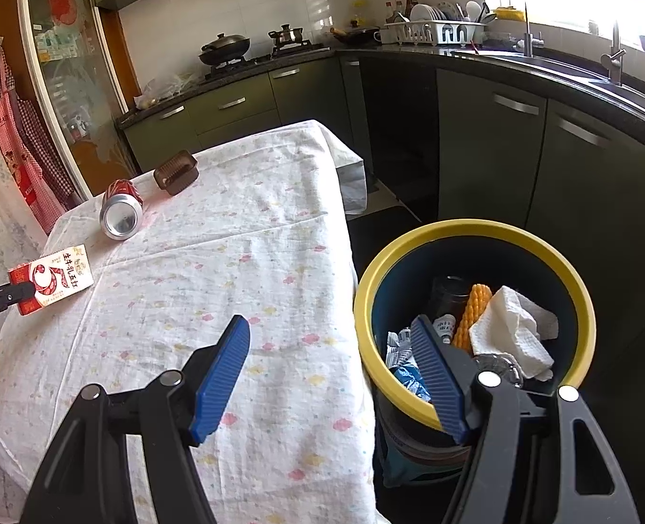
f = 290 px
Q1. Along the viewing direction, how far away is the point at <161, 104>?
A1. 1.228 m.

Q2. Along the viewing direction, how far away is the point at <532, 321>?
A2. 0.211 m.

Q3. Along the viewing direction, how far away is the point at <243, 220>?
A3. 0.305 m.

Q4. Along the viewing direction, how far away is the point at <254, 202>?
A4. 0.328 m.

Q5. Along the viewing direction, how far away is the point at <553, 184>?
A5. 0.456 m.

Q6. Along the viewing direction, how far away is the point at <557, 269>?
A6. 0.232 m.

